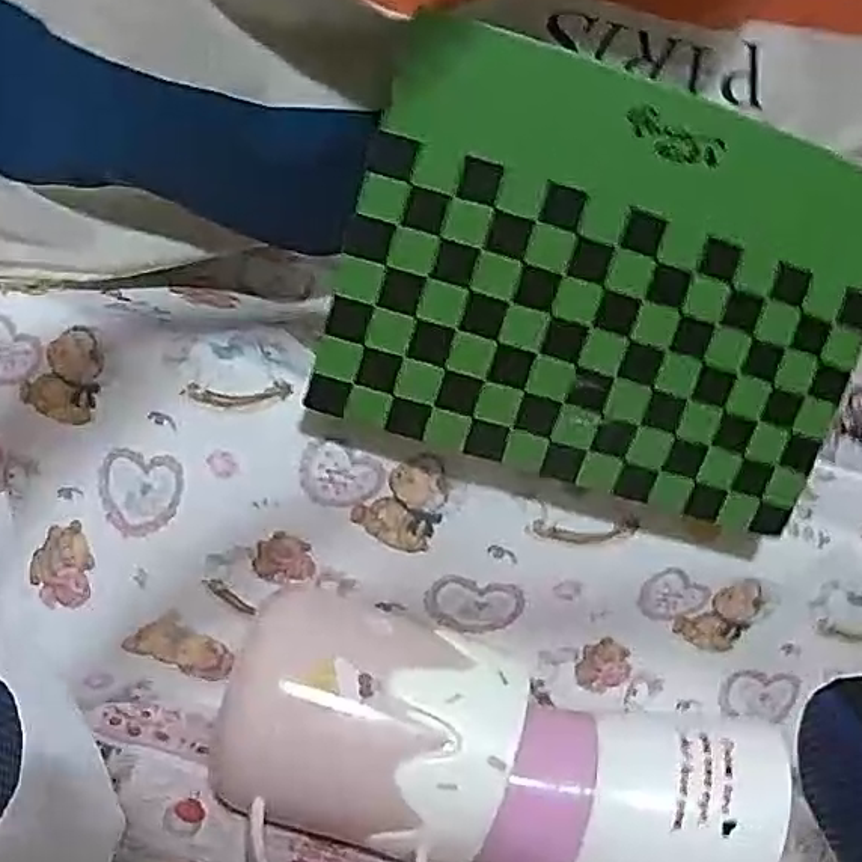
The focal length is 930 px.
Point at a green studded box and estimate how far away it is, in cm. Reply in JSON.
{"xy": [596, 279], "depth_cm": 27.8}
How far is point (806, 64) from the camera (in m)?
0.407
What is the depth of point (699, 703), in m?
0.353
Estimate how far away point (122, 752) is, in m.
0.316
